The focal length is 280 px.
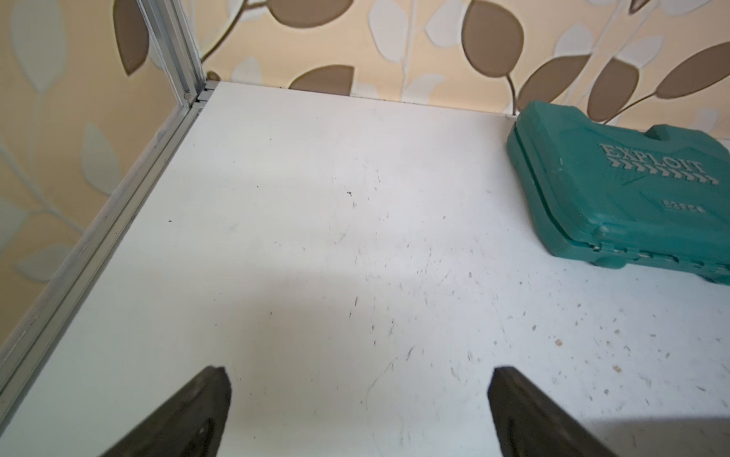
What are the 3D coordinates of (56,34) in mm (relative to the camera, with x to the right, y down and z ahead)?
(-268, -157, 231)

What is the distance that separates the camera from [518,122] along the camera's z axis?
347mm

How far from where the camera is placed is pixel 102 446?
0.525ft

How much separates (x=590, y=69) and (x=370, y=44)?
0.324 meters

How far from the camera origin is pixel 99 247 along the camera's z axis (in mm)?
250

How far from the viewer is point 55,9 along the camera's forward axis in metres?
0.229

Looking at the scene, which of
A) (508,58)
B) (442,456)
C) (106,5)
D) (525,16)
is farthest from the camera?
(508,58)

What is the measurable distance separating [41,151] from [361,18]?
360 mm

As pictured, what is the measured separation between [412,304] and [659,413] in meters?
0.189

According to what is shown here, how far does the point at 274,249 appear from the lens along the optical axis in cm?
24.4

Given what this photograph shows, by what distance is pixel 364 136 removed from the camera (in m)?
0.352

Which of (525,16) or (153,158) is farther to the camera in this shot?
(525,16)

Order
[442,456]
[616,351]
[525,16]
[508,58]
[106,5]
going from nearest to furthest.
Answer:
[442,456] → [616,351] → [106,5] → [525,16] → [508,58]

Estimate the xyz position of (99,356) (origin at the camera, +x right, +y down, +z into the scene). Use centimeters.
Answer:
(-17.9, 8.0, 18.3)

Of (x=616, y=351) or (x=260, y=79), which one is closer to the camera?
(x=616, y=351)

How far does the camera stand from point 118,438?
0.162m

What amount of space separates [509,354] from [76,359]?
0.306m

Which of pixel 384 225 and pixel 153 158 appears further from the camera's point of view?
pixel 153 158

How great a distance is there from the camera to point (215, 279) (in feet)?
0.729

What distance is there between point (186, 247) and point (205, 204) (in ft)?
0.150

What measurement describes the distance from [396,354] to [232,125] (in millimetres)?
305

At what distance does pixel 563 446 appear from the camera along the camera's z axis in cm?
6.6

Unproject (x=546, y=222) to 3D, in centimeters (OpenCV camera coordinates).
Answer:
(17.7, -0.6, 27.4)
